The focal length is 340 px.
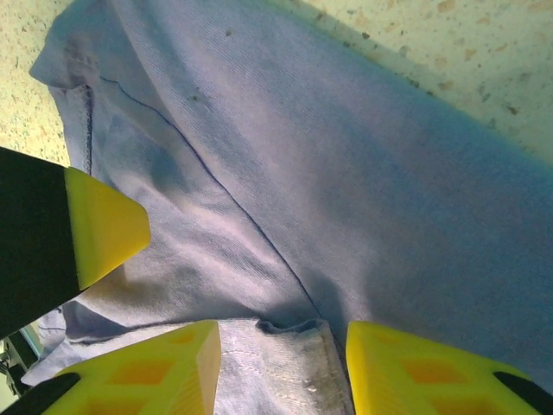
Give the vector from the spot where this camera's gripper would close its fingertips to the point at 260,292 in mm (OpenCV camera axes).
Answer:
(-7, -6, 24)

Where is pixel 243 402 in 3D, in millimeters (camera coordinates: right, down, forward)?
(-13, 73, 129)

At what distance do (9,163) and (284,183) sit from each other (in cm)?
7.3

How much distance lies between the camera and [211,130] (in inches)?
4.45

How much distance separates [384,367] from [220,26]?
10.2cm

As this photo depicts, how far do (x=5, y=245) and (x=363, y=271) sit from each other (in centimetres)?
9.4

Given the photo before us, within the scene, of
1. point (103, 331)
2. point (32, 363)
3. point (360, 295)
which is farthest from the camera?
point (32, 363)

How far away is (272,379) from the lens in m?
0.115

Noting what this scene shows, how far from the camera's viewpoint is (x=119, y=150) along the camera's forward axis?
0.479 ft

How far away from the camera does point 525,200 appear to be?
0.076m

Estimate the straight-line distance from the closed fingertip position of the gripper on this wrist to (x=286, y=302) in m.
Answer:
0.020

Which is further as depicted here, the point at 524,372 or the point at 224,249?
the point at 224,249

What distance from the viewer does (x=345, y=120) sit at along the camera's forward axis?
0.093 m

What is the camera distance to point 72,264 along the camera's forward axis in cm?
9.2

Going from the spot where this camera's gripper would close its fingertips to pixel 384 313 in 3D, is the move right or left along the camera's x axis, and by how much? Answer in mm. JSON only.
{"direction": "right", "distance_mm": 30}

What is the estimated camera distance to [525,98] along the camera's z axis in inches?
2.84

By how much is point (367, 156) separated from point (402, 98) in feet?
0.055

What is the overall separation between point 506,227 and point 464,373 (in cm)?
3.6

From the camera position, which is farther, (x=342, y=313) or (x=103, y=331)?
(x=103, y=331)

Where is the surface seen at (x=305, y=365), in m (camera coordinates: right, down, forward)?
(0.009, 0.049, 0.106)

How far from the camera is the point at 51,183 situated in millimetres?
91

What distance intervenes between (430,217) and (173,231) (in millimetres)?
97

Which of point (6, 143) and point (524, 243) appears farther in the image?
point (6, 143)

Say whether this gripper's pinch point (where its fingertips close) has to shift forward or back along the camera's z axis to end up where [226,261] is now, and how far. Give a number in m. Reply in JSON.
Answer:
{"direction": "forward", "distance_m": 0.030}

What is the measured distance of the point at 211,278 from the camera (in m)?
0.130

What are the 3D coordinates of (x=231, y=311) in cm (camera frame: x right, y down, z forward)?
(-1.7, 3.8, 12.6)

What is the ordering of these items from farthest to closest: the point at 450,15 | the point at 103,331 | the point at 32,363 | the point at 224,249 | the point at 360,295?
1. the point at 32,363
2. the point at 103,331
3. the point at 224,249
4. the point at 360,295
5. the point at 450,15
